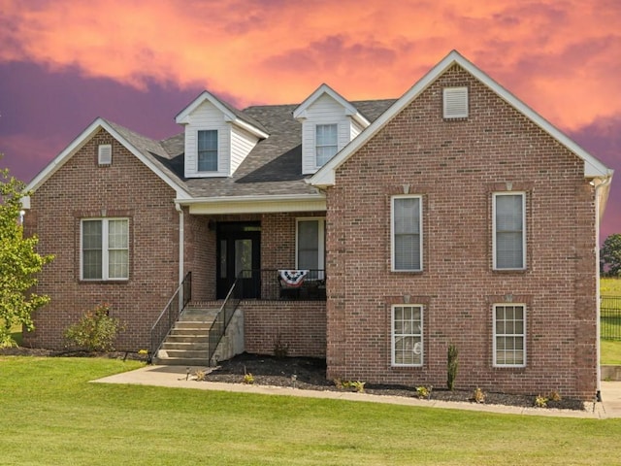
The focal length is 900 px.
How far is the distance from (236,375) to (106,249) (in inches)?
304

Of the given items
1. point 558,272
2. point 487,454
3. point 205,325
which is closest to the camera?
point 487,454

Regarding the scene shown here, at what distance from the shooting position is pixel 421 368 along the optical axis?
74.9ft

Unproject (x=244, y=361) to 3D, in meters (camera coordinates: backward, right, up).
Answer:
(-25.16, -1.86, -3.59)

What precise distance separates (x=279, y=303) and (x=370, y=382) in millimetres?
5081

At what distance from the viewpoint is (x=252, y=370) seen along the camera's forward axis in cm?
2359

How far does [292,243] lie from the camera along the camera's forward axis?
93.4 feet

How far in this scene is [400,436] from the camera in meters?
16.2

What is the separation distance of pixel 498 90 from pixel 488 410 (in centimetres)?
800

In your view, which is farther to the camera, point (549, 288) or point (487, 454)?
point (549, 288)

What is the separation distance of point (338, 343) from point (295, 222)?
20.5ft

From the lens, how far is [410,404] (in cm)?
2009

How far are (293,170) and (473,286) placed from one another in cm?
846

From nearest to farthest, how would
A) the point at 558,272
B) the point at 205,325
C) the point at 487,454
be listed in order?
the point at 487,454, the point at 558,272, the point at 205,325

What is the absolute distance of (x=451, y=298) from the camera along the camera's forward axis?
2277cm

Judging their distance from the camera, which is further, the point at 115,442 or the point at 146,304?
the point at 146,304

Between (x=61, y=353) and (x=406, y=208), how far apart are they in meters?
11.8

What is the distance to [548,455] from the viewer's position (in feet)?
47.4

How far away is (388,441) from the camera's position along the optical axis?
615 inches

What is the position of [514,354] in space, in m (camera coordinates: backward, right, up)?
(-22.45, 5.10, -3.04)

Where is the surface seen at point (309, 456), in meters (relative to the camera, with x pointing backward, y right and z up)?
(-13.81, -0.02, -3.43)

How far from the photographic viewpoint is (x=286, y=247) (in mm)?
28453

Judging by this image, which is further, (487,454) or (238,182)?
(238,182)
